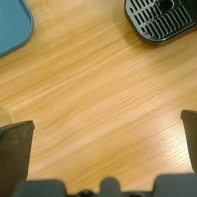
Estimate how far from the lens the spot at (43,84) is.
28.9 cm

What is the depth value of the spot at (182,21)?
28.3 cm

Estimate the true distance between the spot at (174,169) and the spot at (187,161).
2.1 cm

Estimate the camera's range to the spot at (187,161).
25.8 cm

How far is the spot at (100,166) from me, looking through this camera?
25.8 cm

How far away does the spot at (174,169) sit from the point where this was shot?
25.6 cm

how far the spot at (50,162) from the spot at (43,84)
10.7 cm

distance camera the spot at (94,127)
27.3 cm

